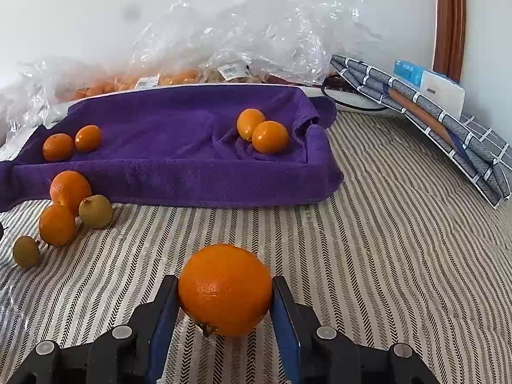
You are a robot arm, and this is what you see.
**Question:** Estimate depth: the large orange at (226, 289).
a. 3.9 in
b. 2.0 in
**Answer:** a. 3.9 in

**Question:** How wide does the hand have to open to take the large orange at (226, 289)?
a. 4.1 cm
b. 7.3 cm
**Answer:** a. 4.1 cm

